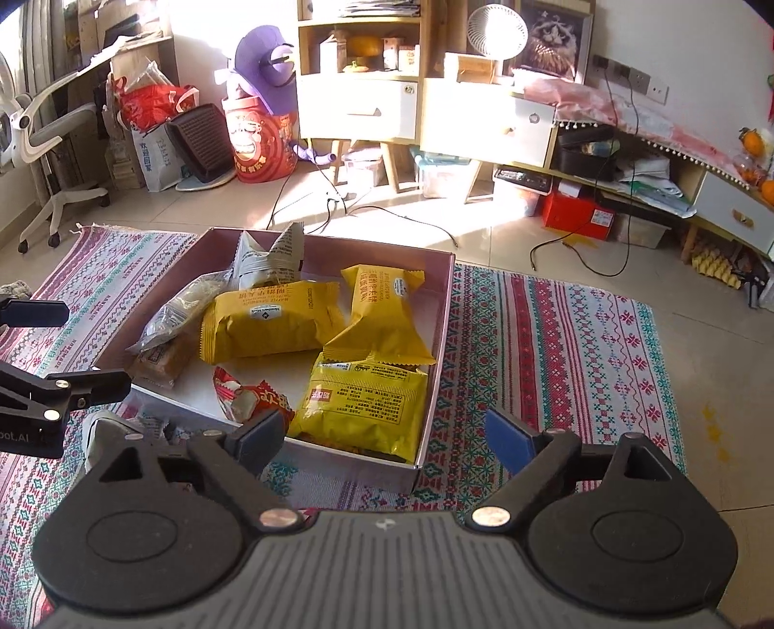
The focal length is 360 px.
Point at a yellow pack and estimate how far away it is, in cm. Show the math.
Location: (299, 315)
Opposite edges: (264, 287), (274, 353)
Apparent span = √((274 − 264)² + (353 − 287)²) = 67 px
Real span ≈ 5.1 cm
Distance from the camera = focal length × real span / apparent span = 360 × 5.1 / 67 = 27.4 cm
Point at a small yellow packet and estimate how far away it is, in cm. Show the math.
Location: (366, 405)
Opposite edges: (306, 393), (422, 418)
Apparent span = √((422 − 306)² + (418 − 393)²) = 119 px
Real span ≈ 7.0 cm
Distance from the camera = focal length × real span / apparent span = 360 × 7.0 / 119 = 21.2 cm
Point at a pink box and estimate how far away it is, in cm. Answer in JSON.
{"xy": [197, 398], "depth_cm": 24.4}
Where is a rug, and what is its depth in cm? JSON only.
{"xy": [562, 354], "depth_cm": 28.5}
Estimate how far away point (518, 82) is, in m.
0.855
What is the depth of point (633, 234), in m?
0.968
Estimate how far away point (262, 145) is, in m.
1.135
